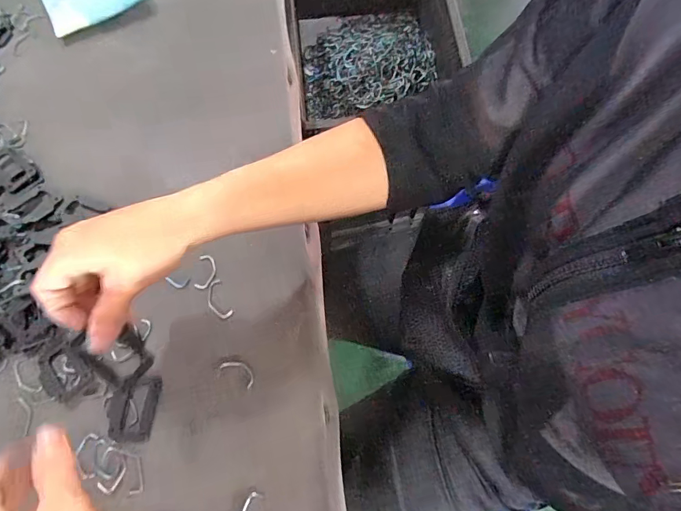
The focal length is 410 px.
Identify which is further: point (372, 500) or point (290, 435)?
point (372, 500)

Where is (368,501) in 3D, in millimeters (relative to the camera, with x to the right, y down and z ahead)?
(31, 273, 452)

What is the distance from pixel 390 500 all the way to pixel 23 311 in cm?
41.7

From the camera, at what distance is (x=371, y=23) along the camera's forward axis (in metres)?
0.739

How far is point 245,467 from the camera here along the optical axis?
1.094ft

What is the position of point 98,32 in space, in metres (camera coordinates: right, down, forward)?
(-0.299, -0.275, 0.502)

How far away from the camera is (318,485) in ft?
1.101

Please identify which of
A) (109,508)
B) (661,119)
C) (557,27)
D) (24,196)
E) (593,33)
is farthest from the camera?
(24,196)

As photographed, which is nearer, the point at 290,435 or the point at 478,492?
the point at 290,435

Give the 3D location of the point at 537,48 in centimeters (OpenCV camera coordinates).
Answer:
(11.3, -11.9, 23.4)

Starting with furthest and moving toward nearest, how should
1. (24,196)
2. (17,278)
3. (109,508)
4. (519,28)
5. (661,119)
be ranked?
1. (24,196)
2. (17,278)
3. (109,508)
4. (519,28)
5. (661,119)

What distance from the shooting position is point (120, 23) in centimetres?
51.0

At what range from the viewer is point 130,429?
34.4cm

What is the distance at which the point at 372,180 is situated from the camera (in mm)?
317

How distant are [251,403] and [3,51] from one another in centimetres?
51.8

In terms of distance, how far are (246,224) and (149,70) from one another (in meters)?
0.379

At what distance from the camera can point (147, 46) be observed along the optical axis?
53.1 cm

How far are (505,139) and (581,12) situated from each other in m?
0.083

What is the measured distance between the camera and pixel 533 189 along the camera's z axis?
25.9cm

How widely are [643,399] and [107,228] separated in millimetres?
315

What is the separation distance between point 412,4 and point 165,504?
0.834m

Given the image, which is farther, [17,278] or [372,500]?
[372,500]

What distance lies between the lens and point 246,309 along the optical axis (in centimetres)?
38.0
